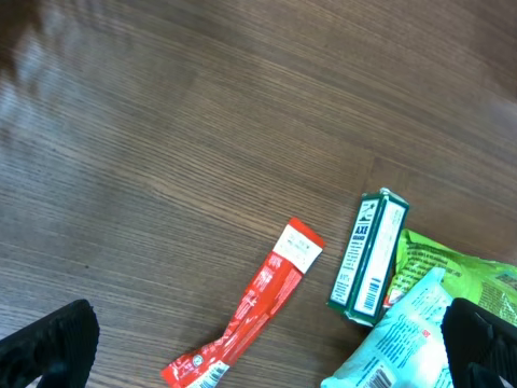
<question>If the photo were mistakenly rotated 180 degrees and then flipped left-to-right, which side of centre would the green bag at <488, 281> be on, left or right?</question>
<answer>right</answer>
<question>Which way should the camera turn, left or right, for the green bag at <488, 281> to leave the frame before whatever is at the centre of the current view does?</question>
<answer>left</answer>
